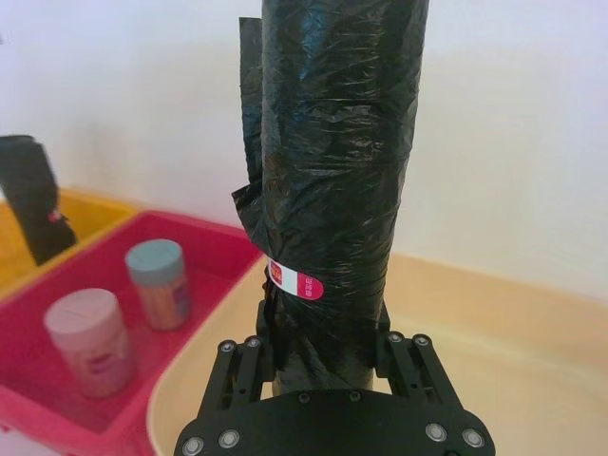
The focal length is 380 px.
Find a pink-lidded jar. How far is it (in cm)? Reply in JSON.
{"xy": [85, 327], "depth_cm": 27.6}
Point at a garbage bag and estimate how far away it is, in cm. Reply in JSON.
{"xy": [343, 61], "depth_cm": 9.7}
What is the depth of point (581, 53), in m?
0.257
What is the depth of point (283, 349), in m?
0.150
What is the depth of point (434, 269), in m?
0.364
